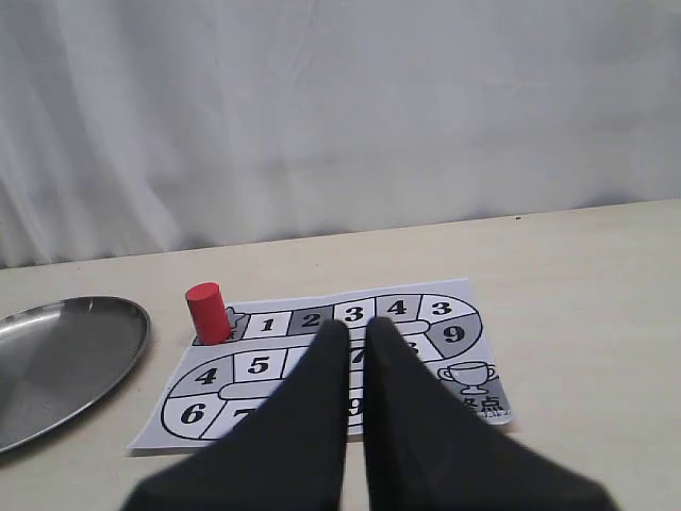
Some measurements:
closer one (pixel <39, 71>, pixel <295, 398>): pixel <295, 398>
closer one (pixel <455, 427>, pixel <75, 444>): pixel <455, 427>
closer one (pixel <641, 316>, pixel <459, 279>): pixel <641, 316>
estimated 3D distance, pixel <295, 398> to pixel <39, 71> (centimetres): 76
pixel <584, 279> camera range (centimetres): 55
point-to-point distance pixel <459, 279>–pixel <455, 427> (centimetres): 52
